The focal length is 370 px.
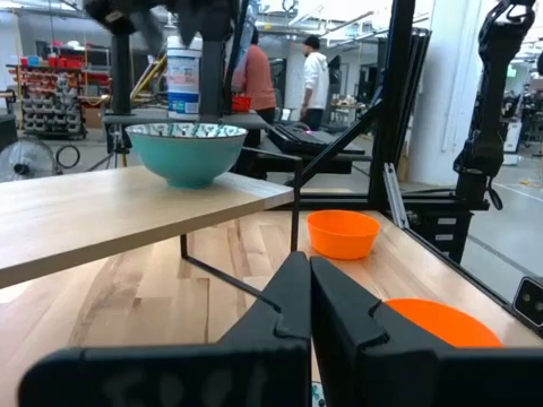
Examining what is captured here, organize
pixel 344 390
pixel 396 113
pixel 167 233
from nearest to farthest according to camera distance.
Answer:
pixel 344 390, pixel 167 233, pixel 396 113

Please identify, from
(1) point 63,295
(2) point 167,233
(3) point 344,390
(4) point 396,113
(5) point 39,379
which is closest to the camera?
(5) point 39,379

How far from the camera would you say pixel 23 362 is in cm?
32.4

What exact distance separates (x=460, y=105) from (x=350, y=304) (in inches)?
131.29

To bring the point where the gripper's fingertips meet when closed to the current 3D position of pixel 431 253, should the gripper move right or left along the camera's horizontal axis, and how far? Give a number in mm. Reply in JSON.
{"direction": "right", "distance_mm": 238}

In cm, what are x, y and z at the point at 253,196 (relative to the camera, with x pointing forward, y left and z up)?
(36.5, 1.7, 0.7)

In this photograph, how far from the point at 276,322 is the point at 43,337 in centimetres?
38.0

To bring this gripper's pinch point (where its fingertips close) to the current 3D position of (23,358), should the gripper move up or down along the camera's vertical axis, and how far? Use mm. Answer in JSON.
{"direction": "down", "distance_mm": 119}

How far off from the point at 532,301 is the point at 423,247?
0.193 metres

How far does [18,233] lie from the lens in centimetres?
25.0

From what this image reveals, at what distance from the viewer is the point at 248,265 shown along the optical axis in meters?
0.516

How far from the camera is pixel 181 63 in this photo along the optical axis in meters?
0.647

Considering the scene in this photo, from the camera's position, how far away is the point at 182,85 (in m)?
0.659

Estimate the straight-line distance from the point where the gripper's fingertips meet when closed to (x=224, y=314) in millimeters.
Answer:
321

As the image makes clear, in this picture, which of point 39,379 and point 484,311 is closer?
point 39,379

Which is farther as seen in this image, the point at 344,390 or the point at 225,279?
the point at 225,279

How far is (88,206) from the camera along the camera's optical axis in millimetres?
309

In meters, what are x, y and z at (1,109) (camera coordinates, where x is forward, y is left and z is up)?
(3.408, 2.490, 0.872)

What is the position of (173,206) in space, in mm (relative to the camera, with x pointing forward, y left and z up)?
(322, 85, -3)

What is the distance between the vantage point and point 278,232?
2.023ft

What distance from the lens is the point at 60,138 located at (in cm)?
351.3

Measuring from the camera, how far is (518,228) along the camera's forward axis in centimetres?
262.0

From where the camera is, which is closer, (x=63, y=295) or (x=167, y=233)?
(x=167, y=233)

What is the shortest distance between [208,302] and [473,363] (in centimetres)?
41.4

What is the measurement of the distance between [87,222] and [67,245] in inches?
1.66

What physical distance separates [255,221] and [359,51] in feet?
11.444

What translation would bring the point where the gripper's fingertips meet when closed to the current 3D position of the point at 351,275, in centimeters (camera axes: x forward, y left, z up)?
(38.5, -9.6, -7.7)
